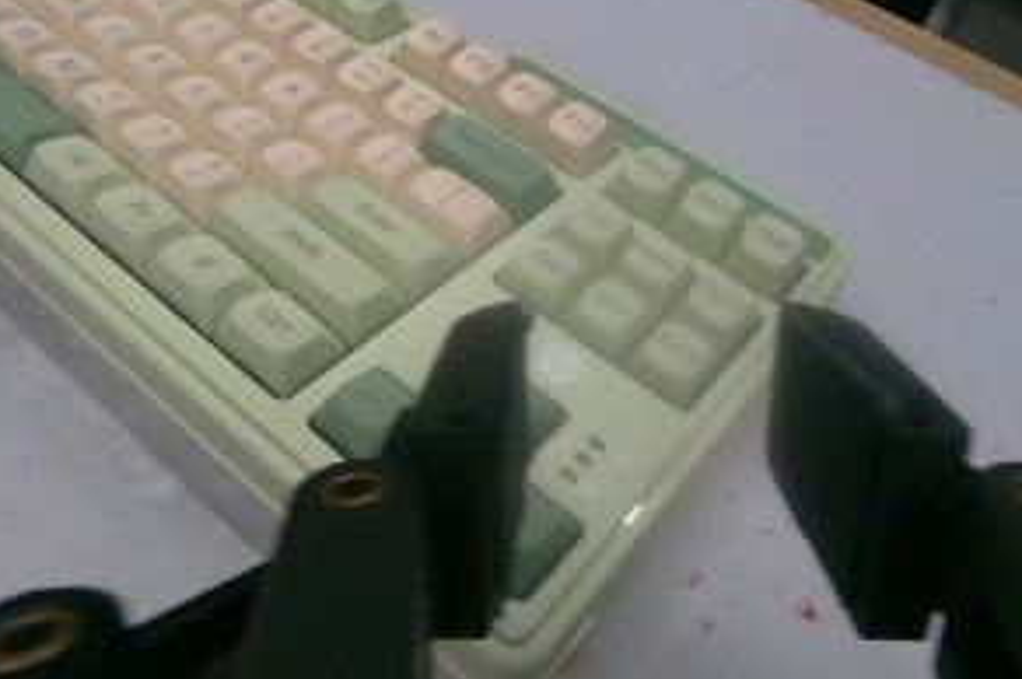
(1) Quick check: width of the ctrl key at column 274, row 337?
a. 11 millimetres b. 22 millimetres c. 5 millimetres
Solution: b.
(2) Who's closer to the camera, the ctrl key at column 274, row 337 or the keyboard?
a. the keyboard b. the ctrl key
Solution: b.
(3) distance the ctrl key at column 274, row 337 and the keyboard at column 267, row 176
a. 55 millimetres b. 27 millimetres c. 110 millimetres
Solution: a.
